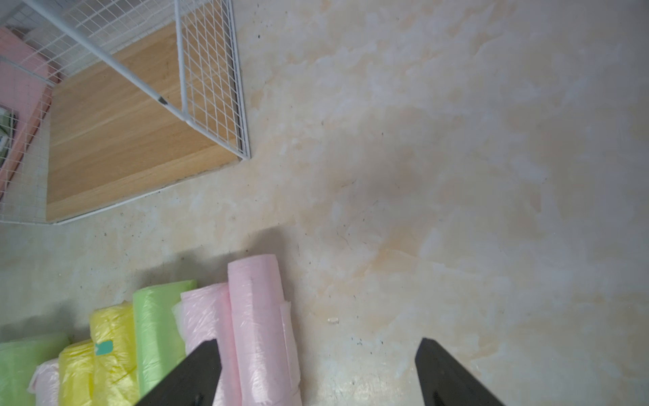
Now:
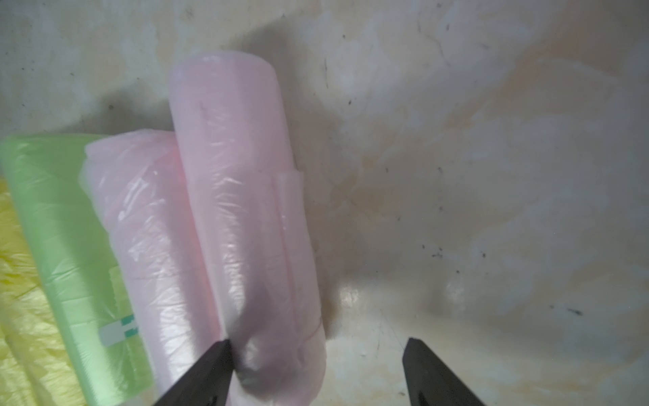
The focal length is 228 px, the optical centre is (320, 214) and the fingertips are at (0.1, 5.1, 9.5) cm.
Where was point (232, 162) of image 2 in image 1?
[258, 302]
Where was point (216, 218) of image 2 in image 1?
[246, 328]
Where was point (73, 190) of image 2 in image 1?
[168, 313]
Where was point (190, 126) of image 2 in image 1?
[236, 285]
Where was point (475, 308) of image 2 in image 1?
[383, 375]
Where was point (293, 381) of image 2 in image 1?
out of view
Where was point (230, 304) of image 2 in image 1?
[251, 378]
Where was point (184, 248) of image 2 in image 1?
[225, 345]
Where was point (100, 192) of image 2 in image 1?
[187, 316]
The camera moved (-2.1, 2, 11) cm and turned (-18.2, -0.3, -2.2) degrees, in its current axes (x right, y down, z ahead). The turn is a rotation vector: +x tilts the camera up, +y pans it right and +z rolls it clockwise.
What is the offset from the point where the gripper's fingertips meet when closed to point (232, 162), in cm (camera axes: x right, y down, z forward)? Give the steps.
Match in image 1: (258, 302)
Lens distortion: small, but non-square pixels can throw off triangulation
Depth by eye: about 7.9 cm
Right of the camera = (x - centre x) * depth / focal length = (232 - 320) * 7.9 / 228 = -3.0 cm
Down from the camera = (y - centre y) * depth / focal length = (162 - 214) * 7.9 / 228 = -1.8 cm
From the fingertips = (right, down, depth) - fingertips = (-3.0, -1.8, 7.9) - (0.1, 5.1, 9.5) = (-3.1, -6.9, -1.6) cm
Between the fingers? no
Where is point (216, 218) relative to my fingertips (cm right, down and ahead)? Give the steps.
Match in image 1: (246, 328)
Lens distortion: small
With the camera's turn undone = (246, 328) rotated by (18.2, 0.3, 2.2) degrees = (252, 245)
Disparity in x = 252 - 216 = 36 px
Pixels from centre = 252 - 320 = -68 px
Depth = (focal length * move right - pixels from centre * move ahead) / disparity = (228 * (-2.1) - (-68) * 11) / 36 = (-478.8 - (-748)) / 36 = 269.2 / 36 = 7.5 cm
Right of the camera = (x - centre x) * depth / focal length = (216 - 320) * 7.5 / 228 = -3.4 cm
Down from the camera = (y - centre y) * depth / focal length = (218 - 214) * 7.5 / 228 = 0.1 cm
From the fingertips = (right, down, depth) - fingertips = (-3.4, 0.1, 7.5) - (0.1, 5.1, 9.5) = (-3.5, -5.0, -2.0) cm
Between the fingers? no
